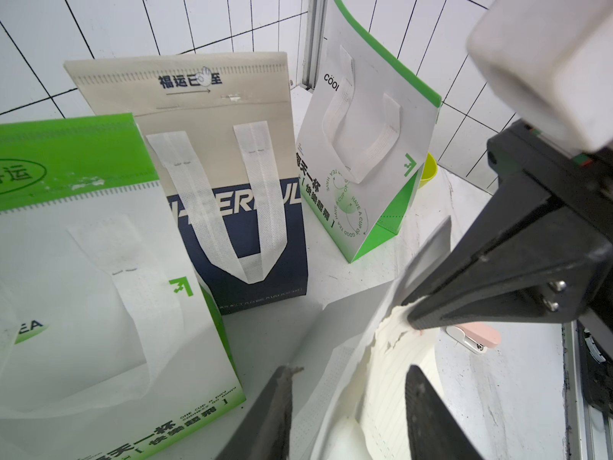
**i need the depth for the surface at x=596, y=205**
8.0 cm

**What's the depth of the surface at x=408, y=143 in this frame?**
27.4 cm

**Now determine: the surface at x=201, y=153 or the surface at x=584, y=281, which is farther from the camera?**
The surface at x=201, y=153

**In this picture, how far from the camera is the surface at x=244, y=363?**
31.7 cm

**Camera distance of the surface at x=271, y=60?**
18.1 cm

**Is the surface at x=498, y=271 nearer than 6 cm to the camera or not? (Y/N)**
N

